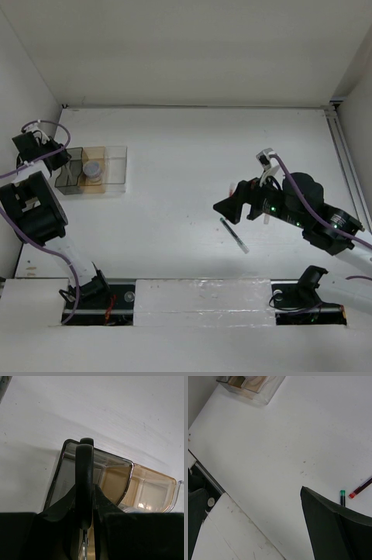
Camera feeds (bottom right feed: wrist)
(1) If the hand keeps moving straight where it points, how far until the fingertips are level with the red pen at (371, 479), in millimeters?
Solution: Roughly 113 mm.
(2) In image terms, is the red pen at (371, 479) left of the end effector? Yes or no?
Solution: No.
